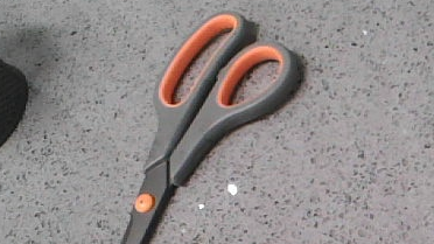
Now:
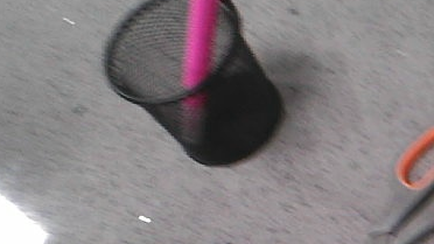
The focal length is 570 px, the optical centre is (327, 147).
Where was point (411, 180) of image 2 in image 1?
[177, 100]
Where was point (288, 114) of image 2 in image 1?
[36, 90]
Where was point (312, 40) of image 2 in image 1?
[48, 11]
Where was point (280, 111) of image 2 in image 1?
[27, 90]
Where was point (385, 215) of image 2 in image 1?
[158, 145]
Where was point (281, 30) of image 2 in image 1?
[14, 14]
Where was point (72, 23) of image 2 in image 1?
out of view
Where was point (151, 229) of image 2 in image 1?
out of view
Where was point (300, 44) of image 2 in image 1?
[36, 20]
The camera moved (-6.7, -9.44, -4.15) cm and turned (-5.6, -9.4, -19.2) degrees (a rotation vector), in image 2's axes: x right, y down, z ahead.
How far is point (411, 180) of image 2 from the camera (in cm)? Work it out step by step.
In image 1: (177, 100)
Lens distortion: small
Corrected for the turn = (177, 100) rotated by (5.6, 9.4, 19.2) degrees = (303, 15)
Shift in y = 15 - 180 = -165 px
Pixels from centre = 15 - 147 = -132 px
Depth = (focal length * move down - pixels from centre * move ahead) / shift = (570 * (-9.44) - (-132) * (-4.15)) / (-165) = (-5380.8 - 547.8) / (-165) = -5928.6 / (-165) = 35.9 cm
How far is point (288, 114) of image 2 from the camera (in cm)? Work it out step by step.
In image 1: (36, 90)
Lens distortion: small
Corrected for the turn = (36, 90) rotated by (5.6, 9.4, 19.2) degrees = (181, -35)
Shift in y = -35 - 114 = -149 px
Pixels from centre = -35 - 147 = -182 px
Depth = (focal length * move down - pixels from centre * move ahead) / shift = (570 * (-9.44) - (-182) * (-4.15)) / (-149) = (-5380.8 - 755.3) / (-149) = -6136.1 / (-149) = 41.2 cm
